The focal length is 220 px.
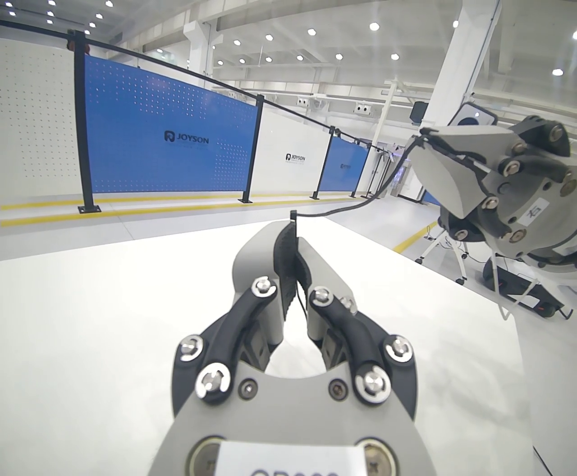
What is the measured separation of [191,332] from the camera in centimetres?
24.4

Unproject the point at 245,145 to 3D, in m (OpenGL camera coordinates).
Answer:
(-0.509, 0.989, -2.281)

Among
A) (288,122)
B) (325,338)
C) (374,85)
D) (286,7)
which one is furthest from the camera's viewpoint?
(374,85)

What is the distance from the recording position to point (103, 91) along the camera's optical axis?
4.343 feet

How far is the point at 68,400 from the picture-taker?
15.5 centimetres

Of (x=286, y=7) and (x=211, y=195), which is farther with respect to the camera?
(x=286, y=7)

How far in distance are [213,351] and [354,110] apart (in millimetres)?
6363

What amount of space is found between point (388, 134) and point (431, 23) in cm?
217.8

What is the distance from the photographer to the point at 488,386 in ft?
0.855

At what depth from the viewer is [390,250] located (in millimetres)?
614

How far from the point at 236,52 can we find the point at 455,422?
7451 millimetres

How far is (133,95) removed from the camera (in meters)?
1.455

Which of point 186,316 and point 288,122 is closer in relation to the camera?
point 186,316

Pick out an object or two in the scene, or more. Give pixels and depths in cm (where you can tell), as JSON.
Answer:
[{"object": "zip tie", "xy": [342, 211]}, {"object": "tabletop", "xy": [113, 293], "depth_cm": 26.5}]

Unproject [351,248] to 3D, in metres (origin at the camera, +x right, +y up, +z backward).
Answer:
(0.154, -0.028, -0.572)

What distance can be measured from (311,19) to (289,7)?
49.3 centimetres

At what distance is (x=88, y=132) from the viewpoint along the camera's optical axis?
4.514 ft

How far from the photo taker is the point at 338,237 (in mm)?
621
